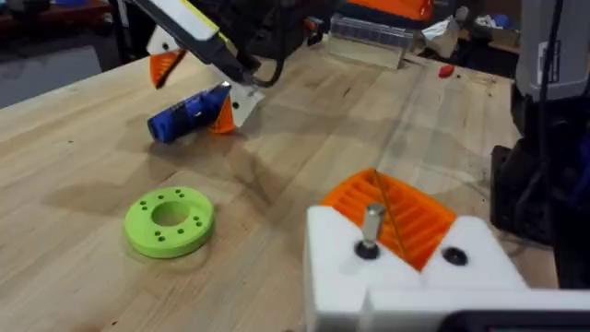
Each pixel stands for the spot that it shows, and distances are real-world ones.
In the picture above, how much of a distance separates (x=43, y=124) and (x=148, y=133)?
0.153m

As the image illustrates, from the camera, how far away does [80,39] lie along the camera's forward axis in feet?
4.600

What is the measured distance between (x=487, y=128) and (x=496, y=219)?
0.876 ft

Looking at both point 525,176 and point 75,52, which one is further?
point 75,52

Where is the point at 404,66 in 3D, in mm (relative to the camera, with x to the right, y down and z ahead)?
(279, -256, 838)

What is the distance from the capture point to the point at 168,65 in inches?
18.96

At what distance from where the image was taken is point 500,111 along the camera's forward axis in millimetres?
682

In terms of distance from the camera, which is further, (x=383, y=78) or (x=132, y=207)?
(x=383, y=78)

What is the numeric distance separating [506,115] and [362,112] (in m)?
0.301

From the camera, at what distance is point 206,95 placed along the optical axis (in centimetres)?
52.4

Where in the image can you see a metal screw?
(370, 226)

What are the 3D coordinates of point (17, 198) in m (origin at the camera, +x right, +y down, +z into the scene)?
(-0.307, 0.033, 0.376)

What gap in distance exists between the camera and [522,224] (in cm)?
40.3

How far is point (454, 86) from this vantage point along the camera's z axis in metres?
0.769

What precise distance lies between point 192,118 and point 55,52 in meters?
1.208

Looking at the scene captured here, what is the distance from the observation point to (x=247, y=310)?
0.299 meters

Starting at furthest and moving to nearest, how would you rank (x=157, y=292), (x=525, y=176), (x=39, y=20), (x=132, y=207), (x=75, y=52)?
1. (x=75, y=52)
2. (x=39, y=20)
3. (x=525, y=176)
4. (x=132, y=207)
5. (x=157, y=292)

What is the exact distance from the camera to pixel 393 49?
2.595 feet
